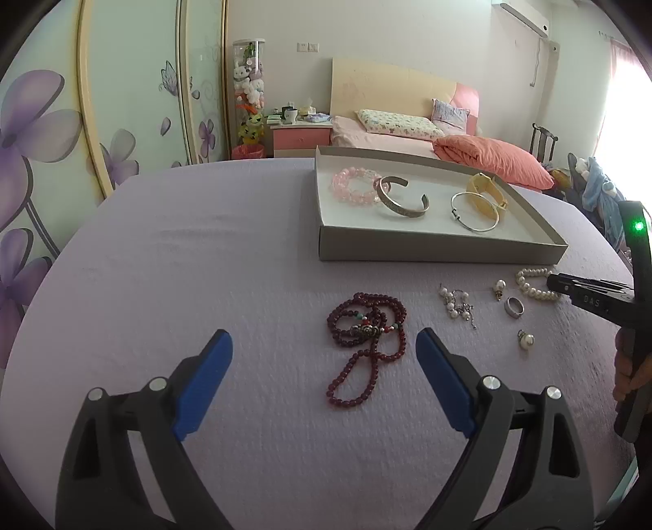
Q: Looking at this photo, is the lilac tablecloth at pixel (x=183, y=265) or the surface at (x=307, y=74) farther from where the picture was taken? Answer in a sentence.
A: As for the lilac tablecloth at pixel (x=183, y=265) and the surface at (x=307, y=74), the farther away is the surface at (x=307, y=74).
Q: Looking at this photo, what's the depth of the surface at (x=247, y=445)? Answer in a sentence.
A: The camera sees the surface at (x=247, y=445) at a depth of 10.5 centimeters.
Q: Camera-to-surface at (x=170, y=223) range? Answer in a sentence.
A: Measured from the camera, the surface at (x=170, y=223) is 24.2 centimeters away.
